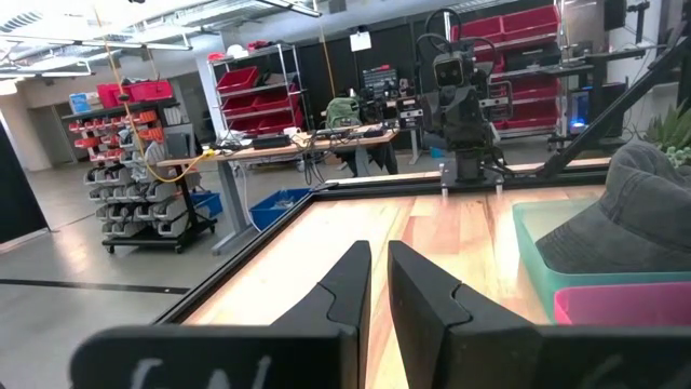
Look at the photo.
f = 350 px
Checking: how far is the point at (454, 308) from my camera right now?
(A) 0.4 feet
(B) 0.2 feet
(C) 0.7 feet
Answer: B
What distance is the point at (185, 27) from the camera at?
(A) 15.9 feet
(B) 23.9 feet
(C) 10.6 feet
Answer: A
the point at (29, 211) further than 18 feet from cam
(A) No
(B) Yes
Answer: A
Looking at this photo, what's the depth of the point at (600, 276)?
(A) 1.0 feet
(B) 9.4 feet
(C) 4.4 feet
(D) 2.1 feet
Answer: A
depth of the point at (61, 67)
(A) 16.2 feet
(B) 4.4 feet
(C) 8.4 feet
Answer: A
